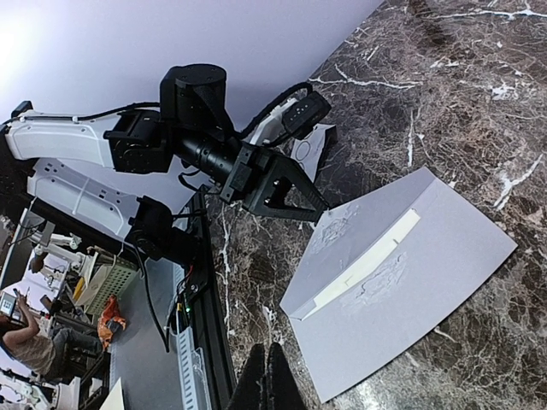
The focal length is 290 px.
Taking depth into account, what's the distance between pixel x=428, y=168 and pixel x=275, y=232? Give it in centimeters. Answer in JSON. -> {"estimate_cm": 22}
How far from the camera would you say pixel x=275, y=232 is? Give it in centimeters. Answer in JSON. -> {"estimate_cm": 41}
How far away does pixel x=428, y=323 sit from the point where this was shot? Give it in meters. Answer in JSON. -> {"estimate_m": 0.20}
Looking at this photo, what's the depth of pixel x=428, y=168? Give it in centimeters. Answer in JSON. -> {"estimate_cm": 27}
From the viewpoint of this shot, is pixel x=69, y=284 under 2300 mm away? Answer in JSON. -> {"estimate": false}
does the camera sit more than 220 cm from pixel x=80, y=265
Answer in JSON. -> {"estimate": false}
